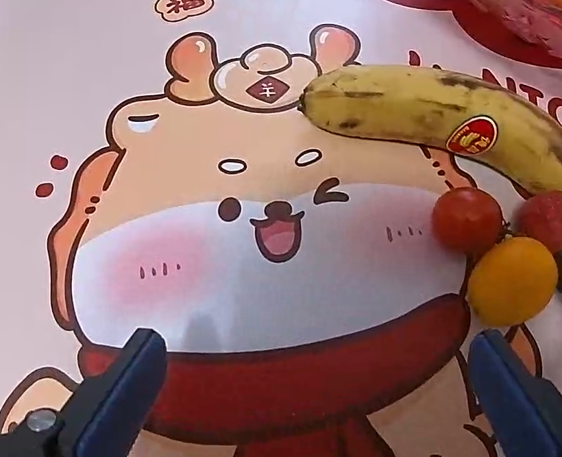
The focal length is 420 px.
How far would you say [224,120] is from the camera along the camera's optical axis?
17.7cm

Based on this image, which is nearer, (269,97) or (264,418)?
(264,418)

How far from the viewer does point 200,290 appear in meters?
0.146

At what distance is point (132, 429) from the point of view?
9.0 centimetres

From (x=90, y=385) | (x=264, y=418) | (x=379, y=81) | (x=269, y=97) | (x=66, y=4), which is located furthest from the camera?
(x=66, y=4)

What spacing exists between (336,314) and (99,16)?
0.206 meters

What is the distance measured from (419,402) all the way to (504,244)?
0.064 m

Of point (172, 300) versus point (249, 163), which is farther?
point (249, 163)

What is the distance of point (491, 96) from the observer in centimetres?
15.2

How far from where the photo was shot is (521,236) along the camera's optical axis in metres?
0.137

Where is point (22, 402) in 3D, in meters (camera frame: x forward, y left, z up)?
(0.124, 0.096, -0.063)

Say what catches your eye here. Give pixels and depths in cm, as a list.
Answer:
- red tomato (467, 218): 14.2 cm
- orange fruit (512, 280): 12.8 cm
- small red apple (552, 220): 14.0 cm
- spotted banana (425, 114): 15.6 cm

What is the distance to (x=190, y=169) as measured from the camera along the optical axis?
166mm

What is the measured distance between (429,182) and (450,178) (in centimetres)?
1.1

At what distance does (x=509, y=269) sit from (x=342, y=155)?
0.270 feet

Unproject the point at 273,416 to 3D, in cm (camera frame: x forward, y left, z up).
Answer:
(13.0, 0.3, -6.2)

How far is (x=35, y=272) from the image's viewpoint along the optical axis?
5.67 inches

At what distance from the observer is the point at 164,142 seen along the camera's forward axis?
0.561 feet
